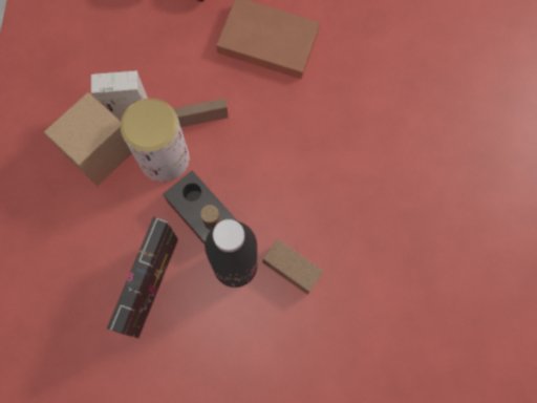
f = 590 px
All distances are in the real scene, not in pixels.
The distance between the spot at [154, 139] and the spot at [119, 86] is 0.11 m.
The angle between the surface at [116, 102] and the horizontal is 90°.
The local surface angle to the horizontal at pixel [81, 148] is 0°.
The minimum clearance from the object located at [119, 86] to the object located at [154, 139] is 0.03 m.
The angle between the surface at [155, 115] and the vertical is 90°.
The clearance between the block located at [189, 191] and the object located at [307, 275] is 0.05 m.
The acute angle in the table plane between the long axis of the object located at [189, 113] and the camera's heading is 74°.
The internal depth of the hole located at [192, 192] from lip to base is 0.03 m.
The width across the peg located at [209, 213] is 0.02 m.
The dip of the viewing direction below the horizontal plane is 74°.
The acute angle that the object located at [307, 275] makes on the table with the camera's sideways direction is 35°.
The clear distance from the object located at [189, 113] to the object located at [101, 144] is 0.05 m.
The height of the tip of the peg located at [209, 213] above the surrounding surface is 0.04 m.
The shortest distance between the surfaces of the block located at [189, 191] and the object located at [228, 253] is 0.01 m.
